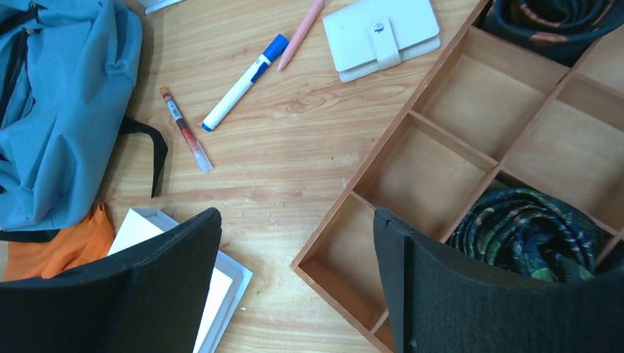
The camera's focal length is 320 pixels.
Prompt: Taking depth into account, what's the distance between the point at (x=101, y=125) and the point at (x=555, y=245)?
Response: 47.0 cm

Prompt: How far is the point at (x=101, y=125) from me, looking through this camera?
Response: 38.8 cm

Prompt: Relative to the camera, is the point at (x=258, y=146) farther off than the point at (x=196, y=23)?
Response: No

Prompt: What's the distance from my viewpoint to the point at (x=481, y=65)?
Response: 29.4 cm

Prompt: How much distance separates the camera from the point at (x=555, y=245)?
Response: 20.9 cm

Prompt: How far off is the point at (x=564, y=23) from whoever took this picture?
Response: 22.5 cm

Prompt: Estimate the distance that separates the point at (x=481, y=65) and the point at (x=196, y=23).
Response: 35.7 cm

